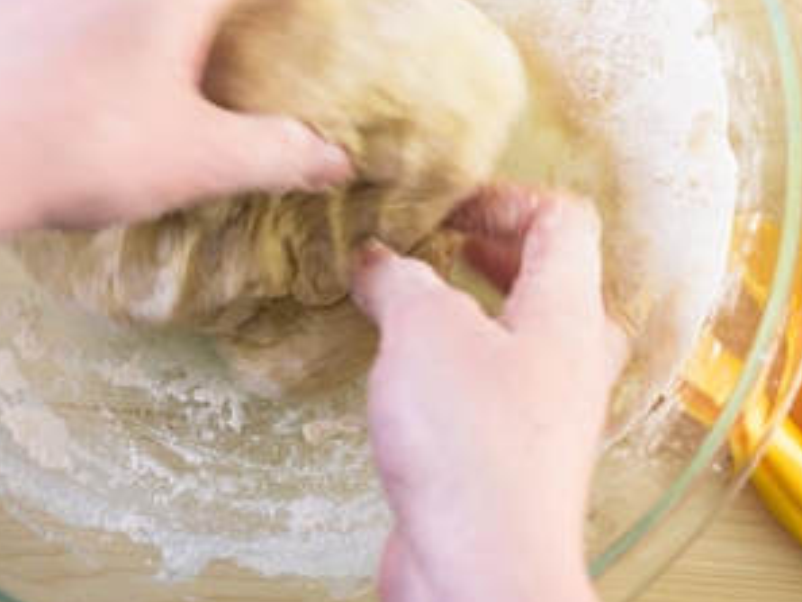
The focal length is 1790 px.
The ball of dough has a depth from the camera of 46.4 centimetres.
